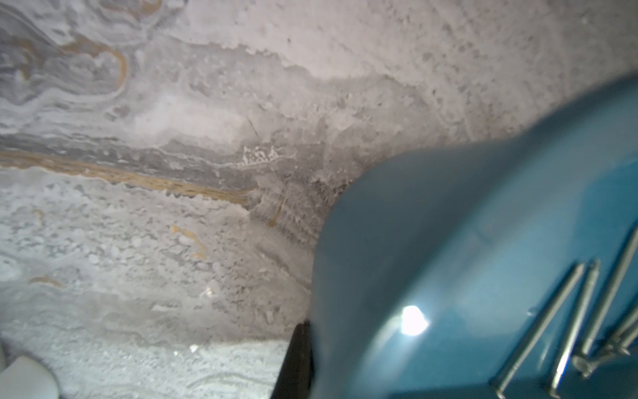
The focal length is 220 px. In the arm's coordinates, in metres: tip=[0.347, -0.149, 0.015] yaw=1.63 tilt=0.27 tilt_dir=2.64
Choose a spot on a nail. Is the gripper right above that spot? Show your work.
Nail: at (579, 268)
Spot straight below the gripper: (313, 323)
Error right in the image ≈ 0.125 m
Error up in the image ≈ 0.019 m
Image right, in the arm's axes = (cos(yaw), sin(yaw)) = (cos(1.63), sin(1.63)) = (-0.059, 0.998)
Image up, in the arm's axes = (-sin(yaw), cos(yaw)) = (-0.998, -0.059)
Move = error right · image right + error up · image up = 0.125 · (-0.059, 0.998) + 0.019 · (-0.998, -0.059) = (-0.026, 0.124) m
New position = tip + move = (0.347, -0.149) + (-0.026, 0.124) = (0.321, -0.025) m
Distance to move = √((-0.026)² + 0.124²) = 0.127 m
Lined up (within 0.02 m)? 0.127 ≥ 0.02, so no
